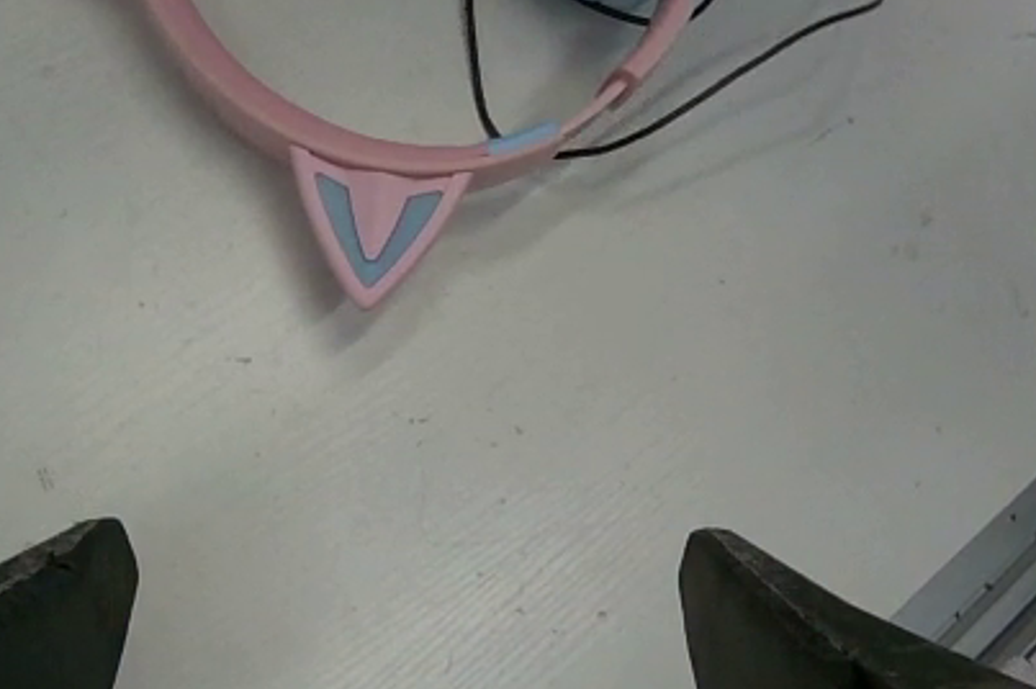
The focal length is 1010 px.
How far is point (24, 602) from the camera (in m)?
0.116
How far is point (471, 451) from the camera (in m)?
0.322
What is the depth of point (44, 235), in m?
0.293
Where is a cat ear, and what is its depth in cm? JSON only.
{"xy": [374, 219], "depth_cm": 29.5}
